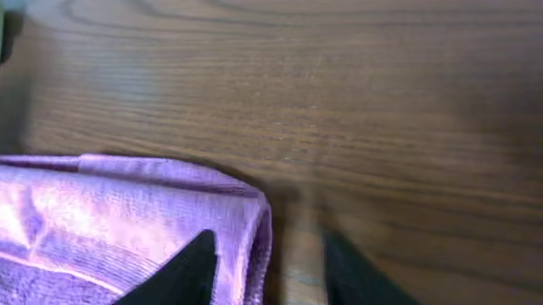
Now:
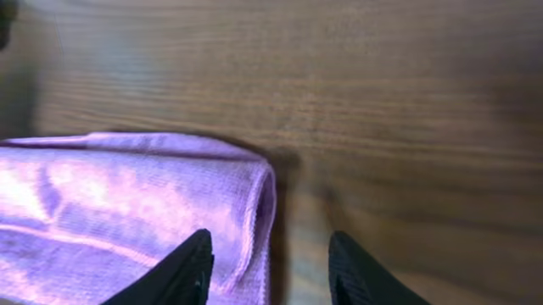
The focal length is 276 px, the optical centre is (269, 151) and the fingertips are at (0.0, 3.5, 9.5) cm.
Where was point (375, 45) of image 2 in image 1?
[380, 78]
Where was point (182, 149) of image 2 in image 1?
[176, 177]
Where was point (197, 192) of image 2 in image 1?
[188, 228]
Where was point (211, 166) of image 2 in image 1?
[204, 200]
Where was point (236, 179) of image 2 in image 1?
[230, 217]
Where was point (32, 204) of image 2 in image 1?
[13, 227]
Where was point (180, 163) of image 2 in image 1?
[172, 195]
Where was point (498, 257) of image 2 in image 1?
out of view
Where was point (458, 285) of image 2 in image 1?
out of view
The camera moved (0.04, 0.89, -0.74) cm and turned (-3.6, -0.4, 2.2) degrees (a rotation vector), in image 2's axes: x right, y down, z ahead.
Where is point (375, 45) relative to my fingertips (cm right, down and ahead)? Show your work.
In image 1: (380, 78)
Lens distortion: small
Corrected for the turn = (380, 78) rotated by (3.6, 0.4, -2.2) degrees = (381, 54)
Shift in y = 54 - 45 = 9 px, too small to triangulate
Estimated depth ≈ 17.6 cm
Right of the camera = (x - centre x) * depth / focal length = (375 - 269) * 17.6 / 276 = 6.8 cm
Down from the camera = (y - centre y) * depth / focal length = (45 - 151) * 17.6 / 276 = -6.8 cm
From the fingertips = (right, down, depth) - fingertips = (6.8, -6.8, 17.6) - (0.0, 3.5, 9.5) = (6.8, -10.3, 8.1) cm
If I closed now, would that point be between the fingertips? no
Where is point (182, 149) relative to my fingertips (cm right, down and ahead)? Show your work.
In image 1: (176, 177)
Lens distortion: small
Corrected for the turn = (176, 177) rotated by (3.6, 0.4, -2.2) degrees = (179, 163)
Shift in y = 163 - 149 = 14 px
Pixels from centre = 163 - 151 = 12 px
Depth = (focal length * move down - pixels from centre * move ahead) / shift = (276 * 0.89 - 12 * (-0.74)) / 14 = (245.64 - (-8.88)) / 14 = 254.52 / 14 = 18.2 cm
Right of the camera = (x - centre x) * depth / focal length = (182 - 269) * 18.2 / 276 = -5.7 cm
Down from the camera = (y - centre y) * depth / focal length = (149 - 151) * 18.2 / 276 = -0.1 cm
From the fingertips = (right, down, depth) - fingertips = (-5.7, -0.1, 18.2) - (0.0, 3.5, 9.5) = (-5.7, -3.6, 8.7) cm
If I closed now, would that point be between the fingertips? no
